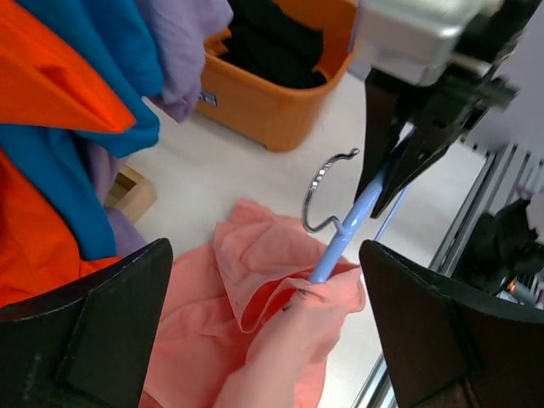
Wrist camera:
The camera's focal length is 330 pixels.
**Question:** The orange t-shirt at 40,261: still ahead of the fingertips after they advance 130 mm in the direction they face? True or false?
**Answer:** False

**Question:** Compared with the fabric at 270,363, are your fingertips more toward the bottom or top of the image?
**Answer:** The fingertips are closer to the top edge than the fabric at 270,363.

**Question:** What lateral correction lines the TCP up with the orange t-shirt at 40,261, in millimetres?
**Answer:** I'd say 235 mm to the left.

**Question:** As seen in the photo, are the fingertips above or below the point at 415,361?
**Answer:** The fingertips appear above the point at 415,361 in the photo.

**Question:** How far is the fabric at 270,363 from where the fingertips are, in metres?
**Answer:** The gap is 0.110 m.

